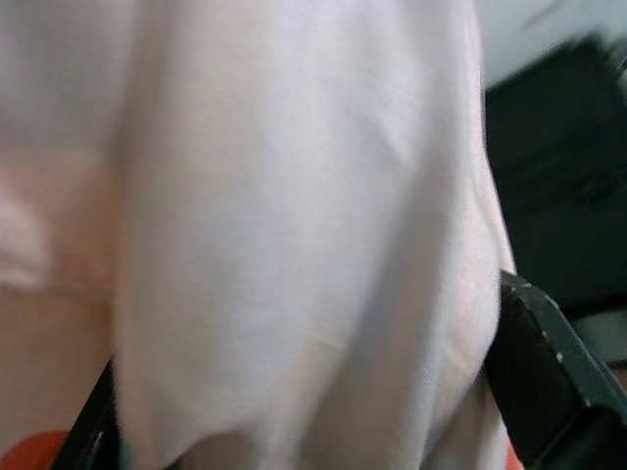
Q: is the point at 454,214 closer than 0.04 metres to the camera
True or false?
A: False.
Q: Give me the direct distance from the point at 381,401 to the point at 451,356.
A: About 0.016 metres.
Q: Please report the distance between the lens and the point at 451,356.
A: About 0.074 metres.
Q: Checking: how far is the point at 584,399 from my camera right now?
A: About 0.062 metres.
